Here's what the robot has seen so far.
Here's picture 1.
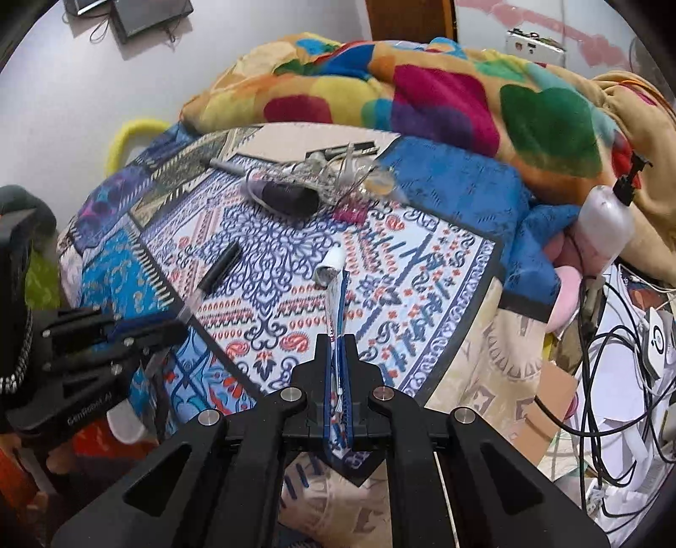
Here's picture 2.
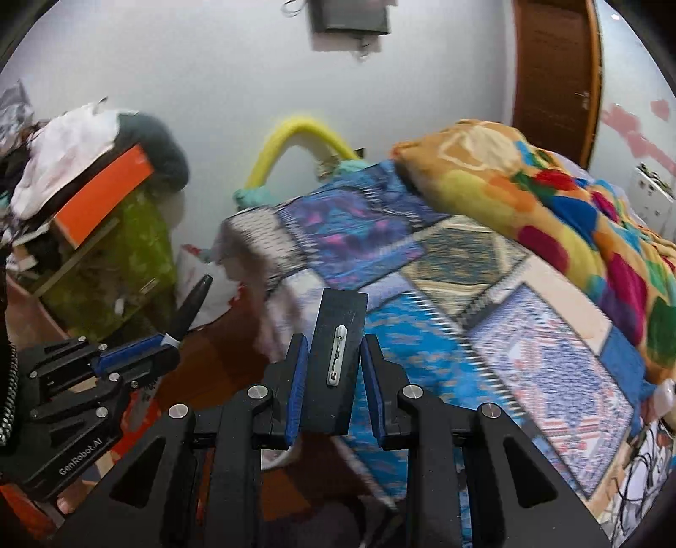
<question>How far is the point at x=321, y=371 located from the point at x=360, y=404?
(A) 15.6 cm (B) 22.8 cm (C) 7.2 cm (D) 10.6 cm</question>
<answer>(B) 22.8 cm</answer>
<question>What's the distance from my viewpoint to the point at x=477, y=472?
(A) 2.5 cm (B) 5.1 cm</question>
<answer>(B) 5.1 cm</answer>
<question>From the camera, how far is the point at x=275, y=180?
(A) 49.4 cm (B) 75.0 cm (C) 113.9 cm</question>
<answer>(C) 113.9 cm</answer>
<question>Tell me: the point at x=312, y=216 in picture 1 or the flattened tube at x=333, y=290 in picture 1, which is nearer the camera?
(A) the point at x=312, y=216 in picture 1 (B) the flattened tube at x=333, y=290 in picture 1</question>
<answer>(B) the flattened tube at x=333, y=290 in picture 1</answer>
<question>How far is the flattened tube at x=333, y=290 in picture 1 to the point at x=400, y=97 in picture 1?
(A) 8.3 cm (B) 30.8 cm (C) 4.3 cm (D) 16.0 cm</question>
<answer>(B) 30.8 cm</answer>
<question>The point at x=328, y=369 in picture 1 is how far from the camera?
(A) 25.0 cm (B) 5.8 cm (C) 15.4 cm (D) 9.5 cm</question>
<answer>(D) 9.5 cm</answer>
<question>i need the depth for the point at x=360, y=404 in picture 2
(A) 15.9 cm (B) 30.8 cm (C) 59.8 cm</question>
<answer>(B) 30.8 cm</answer>
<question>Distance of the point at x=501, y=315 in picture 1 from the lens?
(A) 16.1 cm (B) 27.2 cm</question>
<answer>(A) 16.1 cm</answer>
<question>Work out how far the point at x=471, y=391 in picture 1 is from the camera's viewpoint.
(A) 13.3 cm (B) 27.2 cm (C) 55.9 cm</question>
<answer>(A) 13.3 cm</answer>
